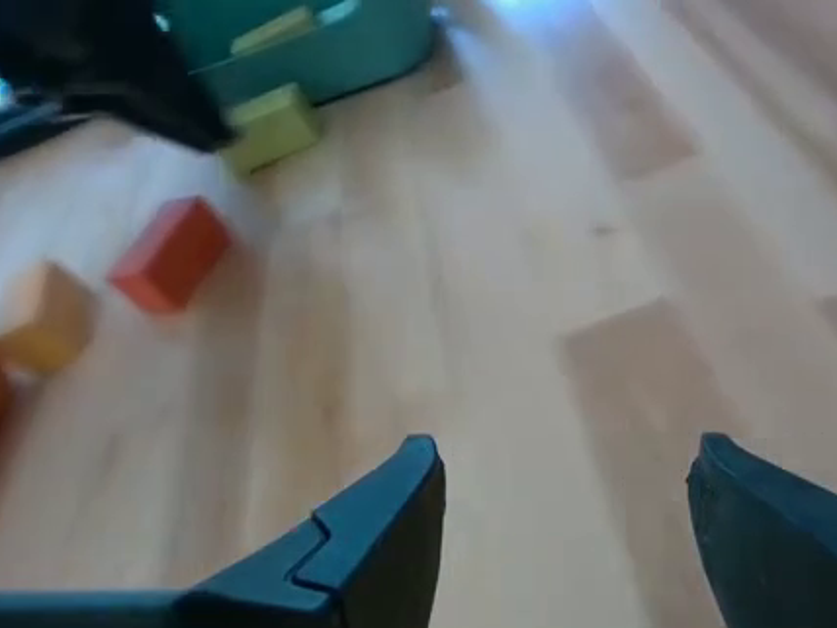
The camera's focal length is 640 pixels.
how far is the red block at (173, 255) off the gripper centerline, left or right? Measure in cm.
19.0 centimeters left
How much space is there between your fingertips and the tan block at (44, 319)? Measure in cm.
34.0 centimeters
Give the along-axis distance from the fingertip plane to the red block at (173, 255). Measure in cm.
23.8 centimeters
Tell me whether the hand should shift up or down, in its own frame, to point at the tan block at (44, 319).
down
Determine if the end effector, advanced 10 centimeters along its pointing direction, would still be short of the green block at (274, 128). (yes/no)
yes
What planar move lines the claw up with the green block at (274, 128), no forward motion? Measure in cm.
15.8 centimeters left / 5.6 centimeters up
